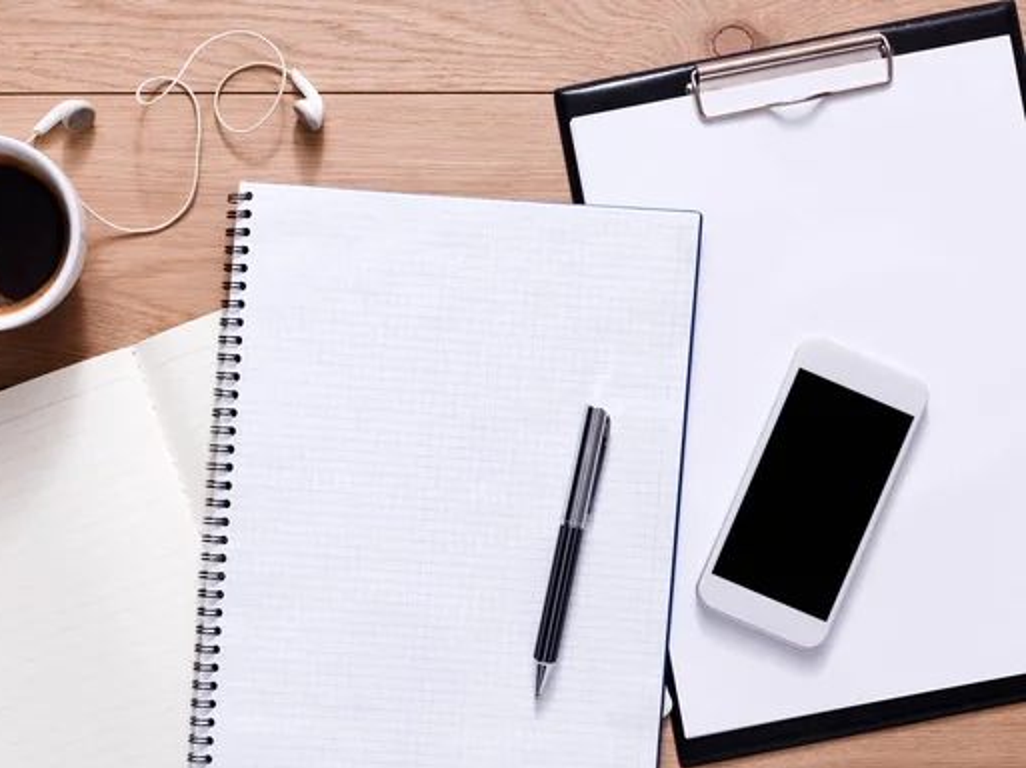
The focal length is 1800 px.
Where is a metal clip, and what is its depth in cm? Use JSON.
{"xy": [789, 67], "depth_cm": 83.8}
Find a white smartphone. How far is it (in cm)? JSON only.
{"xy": [811, 493], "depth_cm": 83.1}
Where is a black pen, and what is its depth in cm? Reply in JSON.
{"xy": [569, 545], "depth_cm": 81.4}
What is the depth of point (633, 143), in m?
0.836
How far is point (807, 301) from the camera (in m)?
0.838
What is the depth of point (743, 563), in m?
0.831
